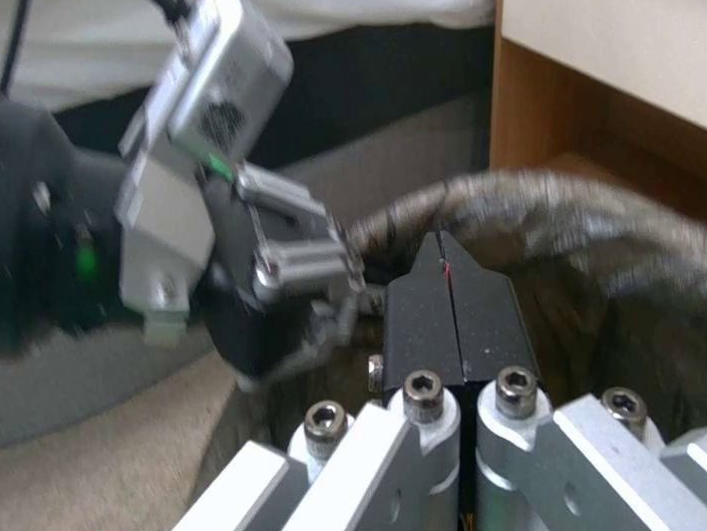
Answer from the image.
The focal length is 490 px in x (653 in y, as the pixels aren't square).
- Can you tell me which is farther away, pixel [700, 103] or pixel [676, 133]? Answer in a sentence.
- Pixel [676, 133] sits farther back.
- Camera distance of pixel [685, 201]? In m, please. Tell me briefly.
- 0.68 m from the camera.
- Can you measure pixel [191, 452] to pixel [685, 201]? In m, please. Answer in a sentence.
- My estimate is 0.74 m.
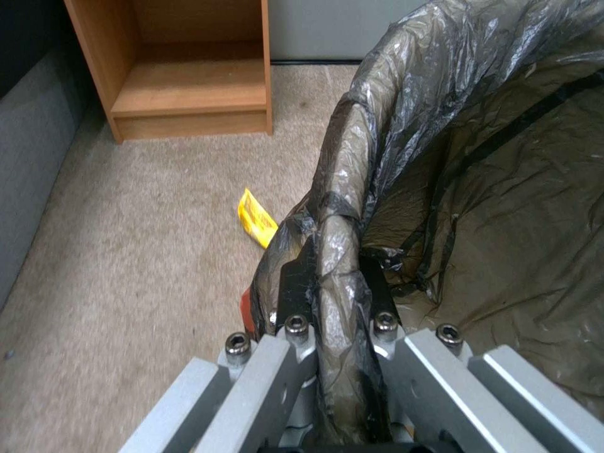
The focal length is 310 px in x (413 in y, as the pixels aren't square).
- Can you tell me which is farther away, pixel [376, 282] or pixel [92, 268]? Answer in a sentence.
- Pixel [92, 268] sits farther back.
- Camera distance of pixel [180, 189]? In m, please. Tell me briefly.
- 0.63 m from the camera.
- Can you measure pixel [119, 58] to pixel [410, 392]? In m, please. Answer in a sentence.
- My estimate is 0.84 m.
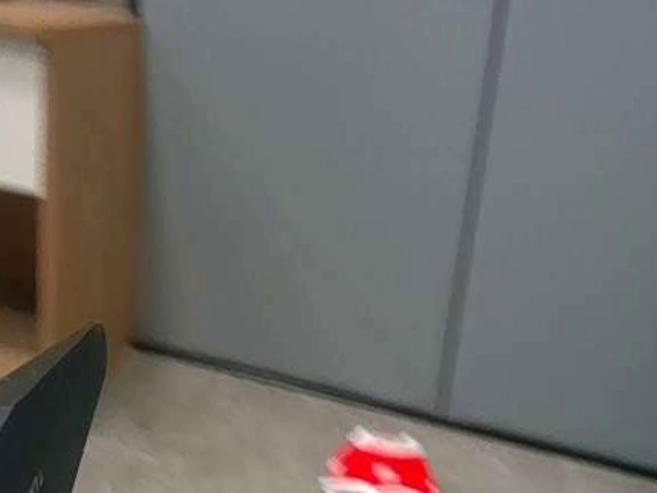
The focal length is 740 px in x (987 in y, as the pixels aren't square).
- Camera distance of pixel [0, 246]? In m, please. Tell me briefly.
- 1.20 m from the camera.
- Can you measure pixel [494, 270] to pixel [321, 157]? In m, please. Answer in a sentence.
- My estimate is 0.29 m.
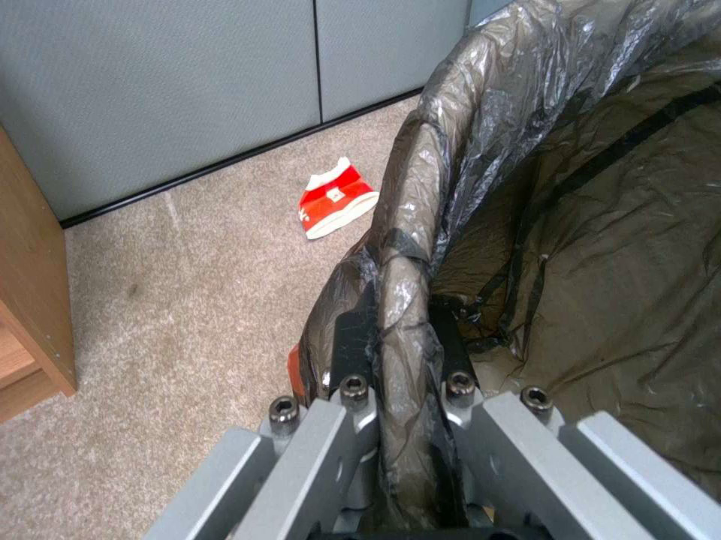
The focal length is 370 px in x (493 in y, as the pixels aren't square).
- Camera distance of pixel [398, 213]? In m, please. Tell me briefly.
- 0.12 m from the camera.
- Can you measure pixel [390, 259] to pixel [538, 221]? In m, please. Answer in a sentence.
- My estimate is 0.14 m.
